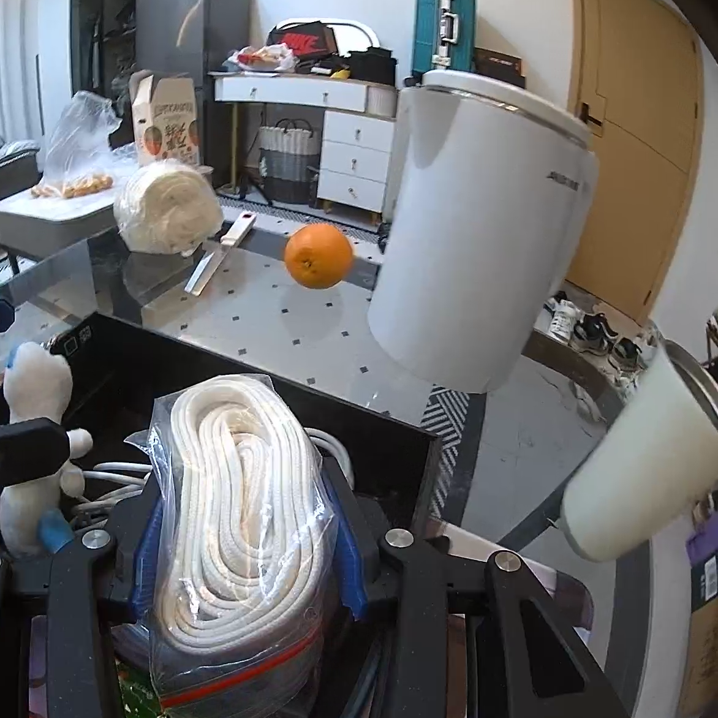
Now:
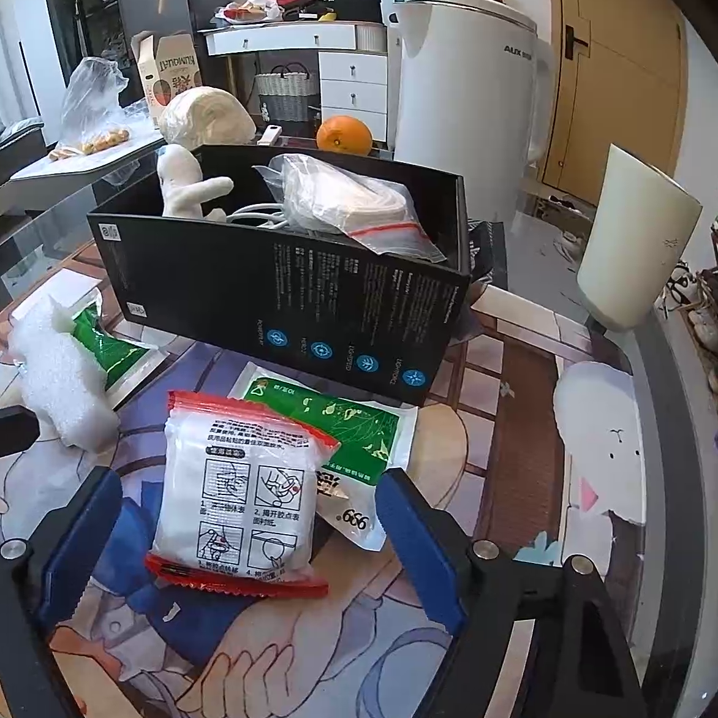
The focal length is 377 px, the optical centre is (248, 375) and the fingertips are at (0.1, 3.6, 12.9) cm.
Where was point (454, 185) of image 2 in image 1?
[427, 445]
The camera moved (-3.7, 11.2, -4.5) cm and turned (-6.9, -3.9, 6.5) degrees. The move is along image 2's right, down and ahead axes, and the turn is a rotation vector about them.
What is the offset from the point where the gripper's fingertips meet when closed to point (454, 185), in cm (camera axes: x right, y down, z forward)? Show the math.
Same point in image 1: (427, 445)
Lens distortion: too large to triangulate
Estimated depth ≈ 17.1 cm
Right of the camera ≈ 11.7 cm
Down from the camera ≈ -10.8 cm
Offset = (right, down, depth) - fingertips = (11.7, -10.8, 17.1) - (0.1, 3.6, 12.9) = (11.6, -14.4, 4.2) cm
Between the fingers? no
